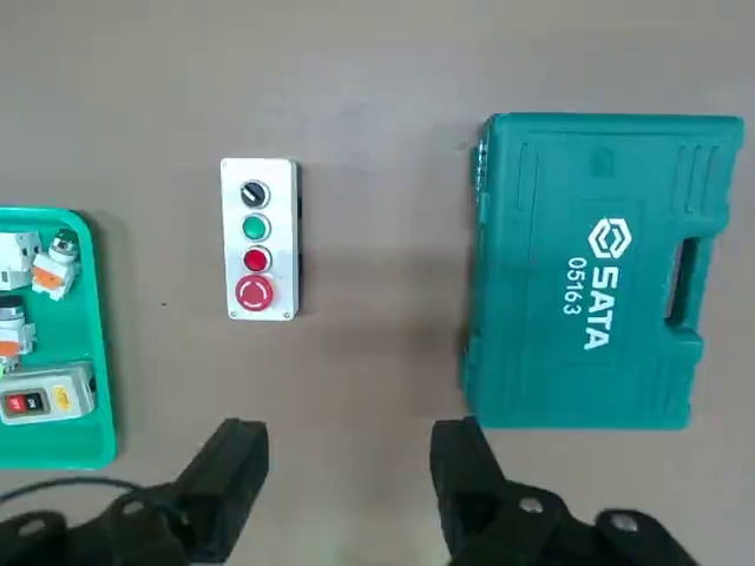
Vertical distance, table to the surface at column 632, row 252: 0.073 m
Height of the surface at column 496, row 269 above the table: 0.072 m
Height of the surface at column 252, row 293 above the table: 0.081 m
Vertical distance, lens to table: 0.536 m
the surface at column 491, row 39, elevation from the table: 0.000 m
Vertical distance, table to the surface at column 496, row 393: 0.074 m
